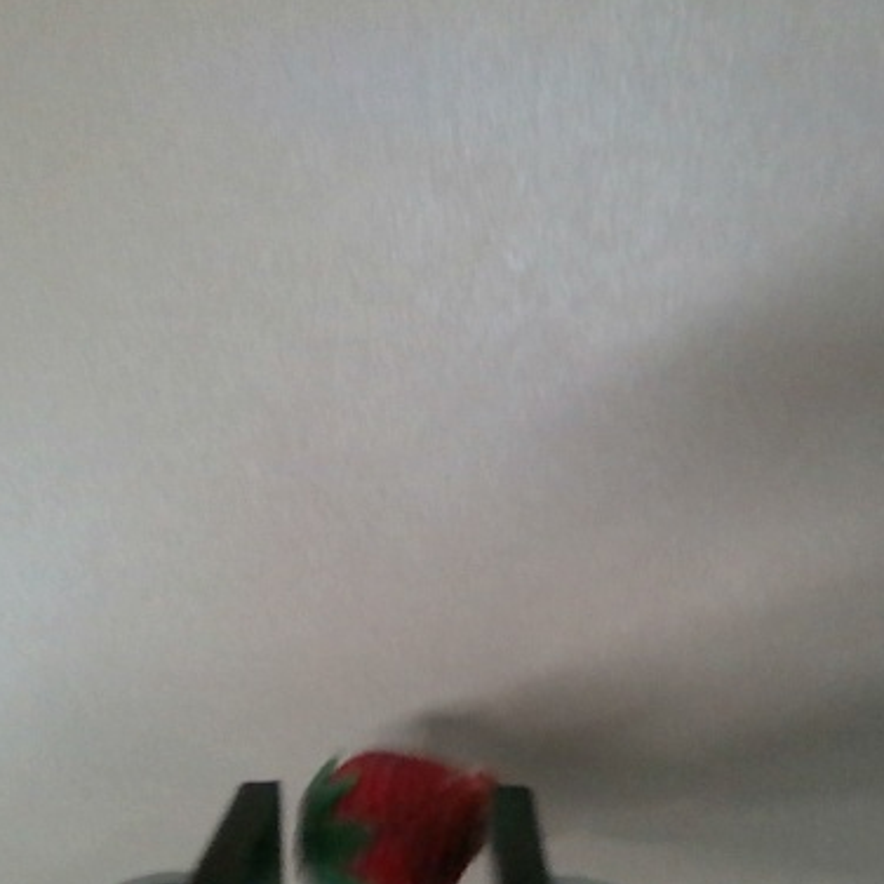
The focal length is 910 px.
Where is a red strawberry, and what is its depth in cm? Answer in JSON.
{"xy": [391, 821], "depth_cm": 15.2}
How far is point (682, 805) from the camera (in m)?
0.166
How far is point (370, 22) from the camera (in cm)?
15.3
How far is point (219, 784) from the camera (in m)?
0.210
